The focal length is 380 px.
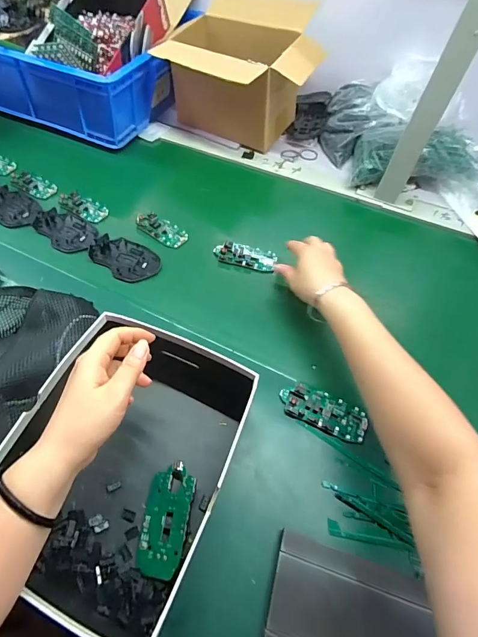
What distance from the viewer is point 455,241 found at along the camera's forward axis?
2.271ft

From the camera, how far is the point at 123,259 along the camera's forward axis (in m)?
0.586

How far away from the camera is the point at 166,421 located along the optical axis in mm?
455

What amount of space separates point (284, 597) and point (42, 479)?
0.246 m

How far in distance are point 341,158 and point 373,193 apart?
0.106 meters

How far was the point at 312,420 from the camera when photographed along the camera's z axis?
0.464 m

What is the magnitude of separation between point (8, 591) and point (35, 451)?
3.65 inches

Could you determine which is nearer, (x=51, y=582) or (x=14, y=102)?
(x=51, y=582)

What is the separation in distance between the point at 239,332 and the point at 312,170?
1.243 ft

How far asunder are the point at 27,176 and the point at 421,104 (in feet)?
2.194

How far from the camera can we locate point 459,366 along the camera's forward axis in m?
0.657

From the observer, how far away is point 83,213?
24.90 inches

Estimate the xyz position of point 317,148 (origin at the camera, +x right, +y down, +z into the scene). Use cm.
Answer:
(15.9, -35.7, 80.9)

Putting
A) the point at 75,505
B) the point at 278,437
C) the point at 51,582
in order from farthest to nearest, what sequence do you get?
the point at 278,437
the point at 75,505
the point at 51,582

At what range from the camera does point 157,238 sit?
2.028 feet

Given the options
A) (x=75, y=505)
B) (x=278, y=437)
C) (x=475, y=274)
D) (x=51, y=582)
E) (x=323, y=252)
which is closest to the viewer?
(x=51, y=582)

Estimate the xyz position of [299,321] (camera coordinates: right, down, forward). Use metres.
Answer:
(0.087, 0.002, 0.597)

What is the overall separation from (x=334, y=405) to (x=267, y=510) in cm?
14.5

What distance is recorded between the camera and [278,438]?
457 mm

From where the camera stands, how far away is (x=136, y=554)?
1.233 feet

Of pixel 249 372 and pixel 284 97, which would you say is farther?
pixel 284 97

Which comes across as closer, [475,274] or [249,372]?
[249,372]

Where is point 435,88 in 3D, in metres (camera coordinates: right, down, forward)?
(0.270, -0.324, 0.558)
